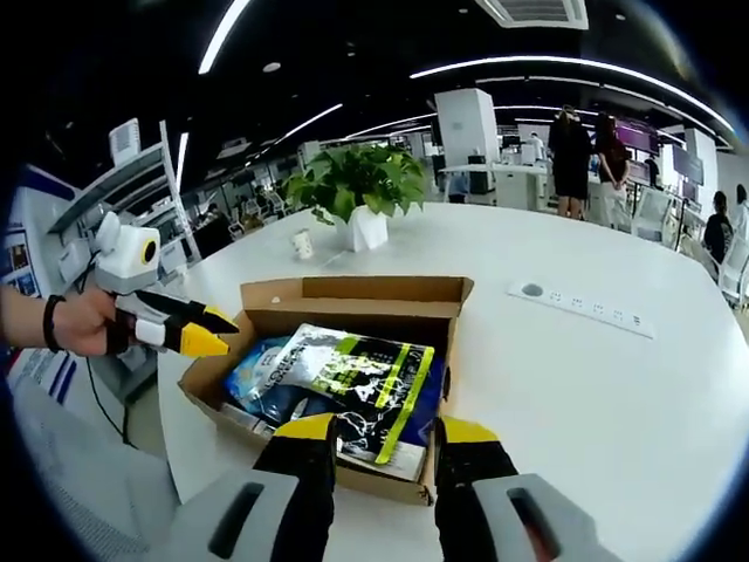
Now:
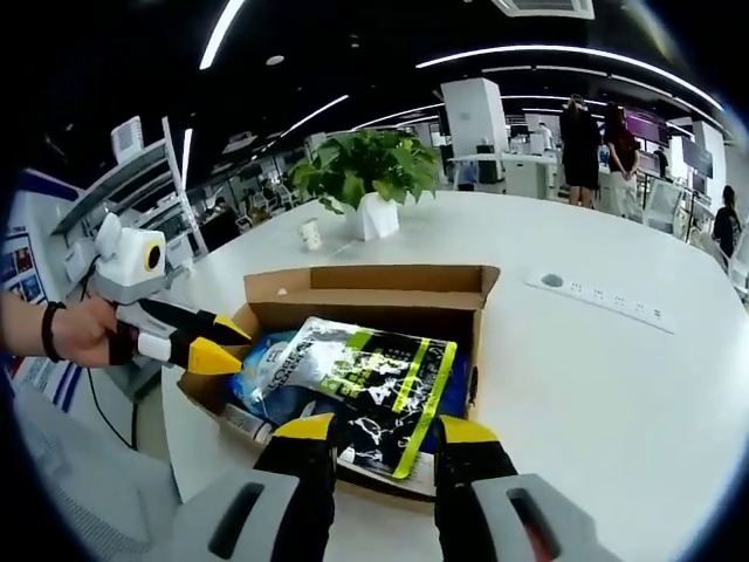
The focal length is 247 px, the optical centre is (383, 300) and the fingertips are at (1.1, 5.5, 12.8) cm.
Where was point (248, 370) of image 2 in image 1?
[244, 373]
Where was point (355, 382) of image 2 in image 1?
[343, 381]
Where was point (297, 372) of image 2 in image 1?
[291, 373]
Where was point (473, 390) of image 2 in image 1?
[446, 388]
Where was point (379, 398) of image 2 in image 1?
[364, 396]
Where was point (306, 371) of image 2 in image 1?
[298, 372]
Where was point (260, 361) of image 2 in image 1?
[255, 364]
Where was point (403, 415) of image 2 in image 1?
[385, 410]
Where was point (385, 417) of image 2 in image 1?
[369, 412]
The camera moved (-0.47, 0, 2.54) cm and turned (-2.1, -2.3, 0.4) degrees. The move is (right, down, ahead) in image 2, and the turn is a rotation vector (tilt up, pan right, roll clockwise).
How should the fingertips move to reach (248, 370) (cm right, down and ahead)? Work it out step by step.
Match in image 1: (244, 373)
Lens distortion: too large to triangulate
Depth by eye: about 26.9 cm
Right of the camera: about -17.0 cm
Down from the camera: about 8.8 cm
From the fingertips = (right, down, depth) - fingertips = (-17.0, 8.8, 26.9) - (1.1, 5.5, 12.8) = (-18.1, 3.3, 14.1) cm
Would the fingertips close on that exact spot? no
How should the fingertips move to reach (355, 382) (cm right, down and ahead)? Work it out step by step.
Match in image 1: (343, 381)
Lens distortion: too large to triangulate
Depth by eye: about 18.3 cm
Right of the camera: about -2.2 cm
Down from the camera: about 6.3 cm
From the fingertips = (right, down, depth) - fingertips = (-2.2, 6.3, 18.3) - (1.1, 5.5, 12.8) = (-3.3, 0.8, 5.5) cm
Would the fingertips close on that exact spot? no
